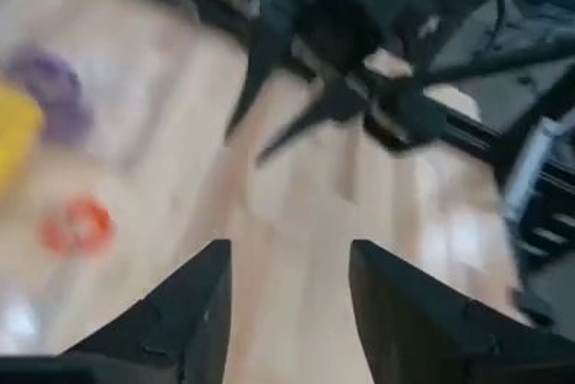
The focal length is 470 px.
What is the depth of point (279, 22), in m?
0.29
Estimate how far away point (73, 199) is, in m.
0.41
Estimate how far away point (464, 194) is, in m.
0.66
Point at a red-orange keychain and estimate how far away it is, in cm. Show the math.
Pixel: (78, 229)
Edge pixels: (41, 226), (113, 226)
Span in the image = 113 − 41 = 72 px
Physical span ≈ 5.7 cm
Distance = focal length × physical span / span in the image = 470 × 5.7 / 72 = 37.2 cm
